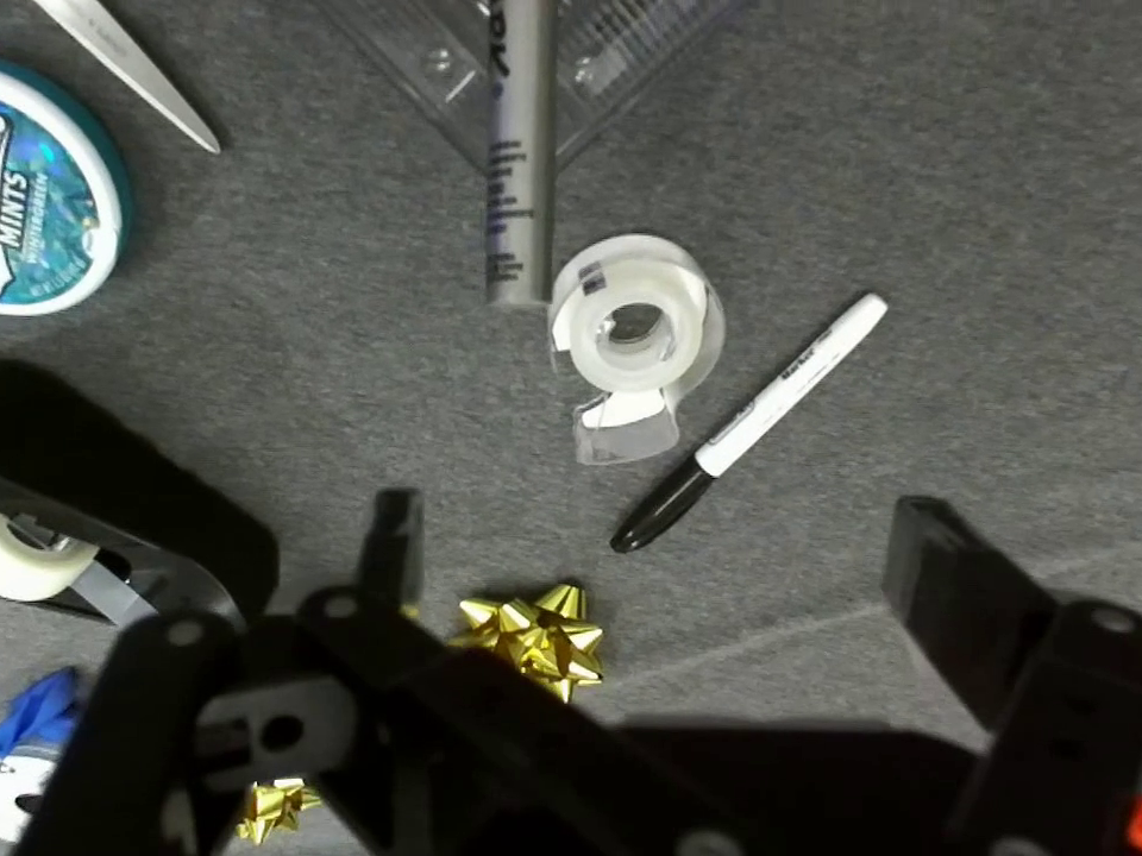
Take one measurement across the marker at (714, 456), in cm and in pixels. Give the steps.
Physical size: about 13.8 cm
Endpoints: (617, 551), (880, 298)
Apparent size = sqrt((880 - 617)^2 + (551 - 298)^2) = 365 px
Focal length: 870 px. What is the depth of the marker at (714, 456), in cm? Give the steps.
Depth = focal length * physical size / apparent size = 870 * 13.8 / 365 = 32.9 cm
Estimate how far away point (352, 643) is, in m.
0.107
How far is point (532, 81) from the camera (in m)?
0.179
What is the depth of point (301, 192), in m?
0.276
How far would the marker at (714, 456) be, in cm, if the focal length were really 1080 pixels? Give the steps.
Depth = focal length * physical size / apparent size = 1080 * 13.8 / 365 = 40.8 cm
